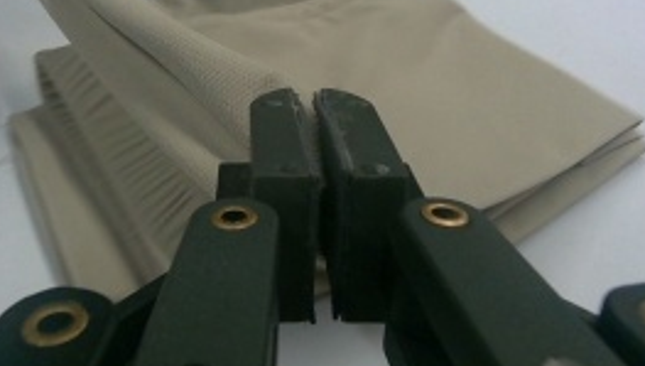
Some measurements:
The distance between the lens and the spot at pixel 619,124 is 248 millimetres.
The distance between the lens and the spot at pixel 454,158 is 217 millimetres.
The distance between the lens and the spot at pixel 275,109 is 103 millimetres.
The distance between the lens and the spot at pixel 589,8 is 333 millimetres.
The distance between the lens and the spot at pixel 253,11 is 272 millimetres.
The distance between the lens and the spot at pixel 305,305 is 86 millimetres.
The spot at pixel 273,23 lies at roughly 263 millimetres from the camera.
